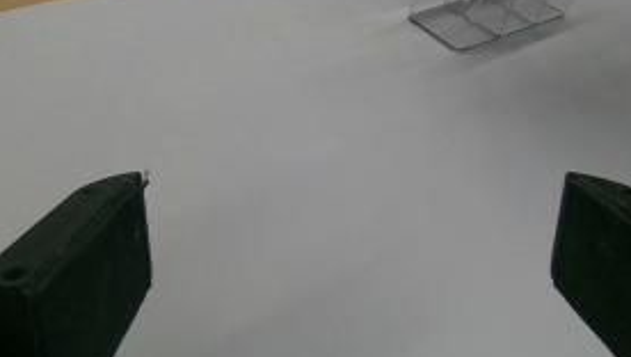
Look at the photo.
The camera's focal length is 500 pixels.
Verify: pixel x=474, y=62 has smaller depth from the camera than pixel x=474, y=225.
No
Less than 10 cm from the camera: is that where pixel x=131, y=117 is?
No
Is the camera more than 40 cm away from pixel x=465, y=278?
No
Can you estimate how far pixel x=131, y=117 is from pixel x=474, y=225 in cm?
19.8
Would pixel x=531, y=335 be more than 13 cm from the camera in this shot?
Yes
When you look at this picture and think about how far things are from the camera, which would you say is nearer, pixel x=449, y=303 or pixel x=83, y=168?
pixel x=449, y=303
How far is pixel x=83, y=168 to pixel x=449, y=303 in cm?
19.3
